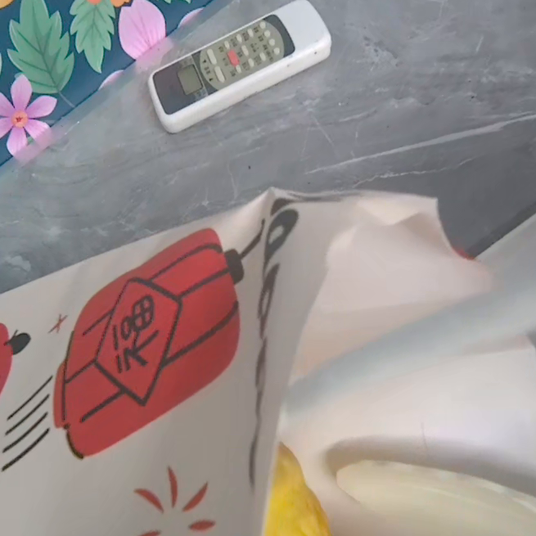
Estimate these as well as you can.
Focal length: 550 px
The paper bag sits 0.141 meters from the camera.
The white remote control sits 0.391 meters from the camera.
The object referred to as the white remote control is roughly 0.133 meters long.
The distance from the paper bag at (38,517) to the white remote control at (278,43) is 0.344 meters.
